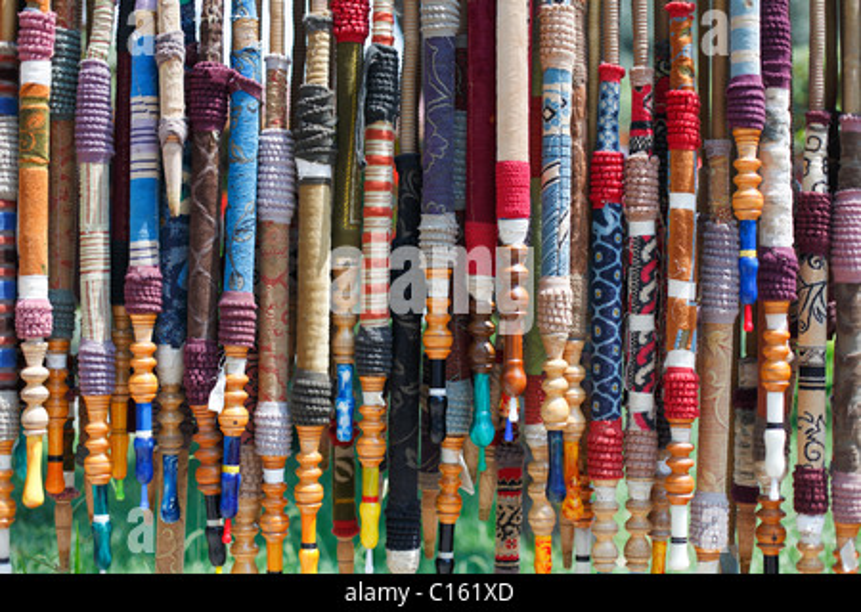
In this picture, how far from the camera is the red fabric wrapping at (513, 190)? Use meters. 1.310 m
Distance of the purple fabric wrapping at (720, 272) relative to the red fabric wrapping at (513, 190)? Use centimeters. 22.0 cm
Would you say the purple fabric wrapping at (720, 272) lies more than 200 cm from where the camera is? no
